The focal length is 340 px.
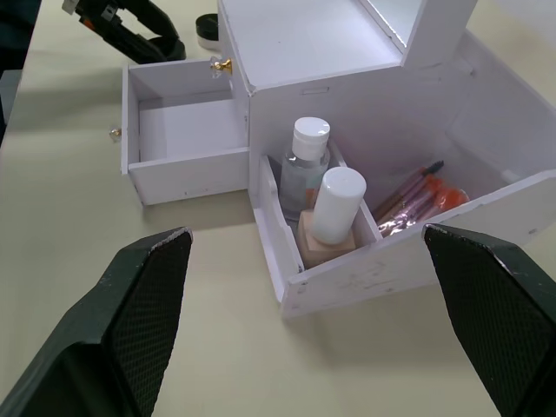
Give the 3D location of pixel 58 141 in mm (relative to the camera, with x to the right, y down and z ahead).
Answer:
(-227, -66, 348)

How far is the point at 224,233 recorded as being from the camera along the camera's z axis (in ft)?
0.982

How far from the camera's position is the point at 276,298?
0.262 meters

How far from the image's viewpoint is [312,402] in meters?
0.227

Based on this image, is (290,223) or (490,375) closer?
(490,375)

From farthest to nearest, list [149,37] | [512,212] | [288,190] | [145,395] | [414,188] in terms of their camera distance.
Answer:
[149,37], [414,188], [288,190], [512,212], [145,395]

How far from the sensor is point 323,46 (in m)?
0.264

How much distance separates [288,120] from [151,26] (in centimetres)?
26.4

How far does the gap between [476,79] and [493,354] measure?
0.260m

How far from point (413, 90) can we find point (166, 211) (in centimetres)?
22.9

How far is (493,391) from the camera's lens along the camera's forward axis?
7.2cm

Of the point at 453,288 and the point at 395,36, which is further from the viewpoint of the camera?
the point at 395,36

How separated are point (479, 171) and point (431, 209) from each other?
48 millimetres

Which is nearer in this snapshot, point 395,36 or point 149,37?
point 395,36

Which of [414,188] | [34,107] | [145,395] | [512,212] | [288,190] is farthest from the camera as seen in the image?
[34,107]

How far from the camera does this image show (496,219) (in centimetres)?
20.7

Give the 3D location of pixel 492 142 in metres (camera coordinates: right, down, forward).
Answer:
(0.164, -0.049, 0.263)

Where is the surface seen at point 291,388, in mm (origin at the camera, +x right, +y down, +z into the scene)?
(8, 124, 231)

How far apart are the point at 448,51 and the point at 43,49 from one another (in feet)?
1.575

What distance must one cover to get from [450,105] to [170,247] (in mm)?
277

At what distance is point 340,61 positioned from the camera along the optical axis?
0.250 m

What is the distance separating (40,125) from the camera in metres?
0.359

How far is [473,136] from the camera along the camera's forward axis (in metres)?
0.280
